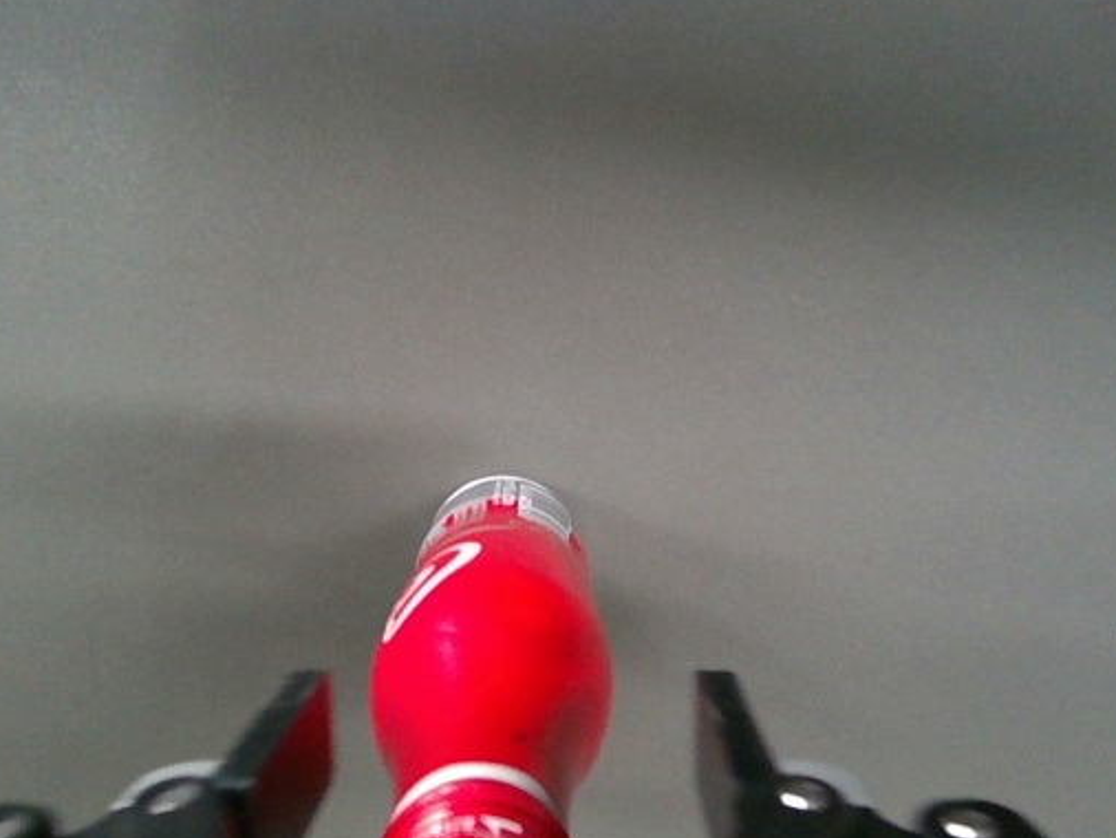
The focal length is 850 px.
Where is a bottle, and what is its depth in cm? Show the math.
Location: (492, 675)
Endpoints: (370, 705), (608, 713)
Apparent size = √((608 − 370)² + (713 − 705)²) = 238 px
Real size ≈ 4.5 cm
Distance = focal length × real size / apparent size = 850 × 4.5 / 238 = 16.1 cm
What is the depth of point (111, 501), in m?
0.264
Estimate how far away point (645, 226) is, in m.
0.264
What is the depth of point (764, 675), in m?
0.283
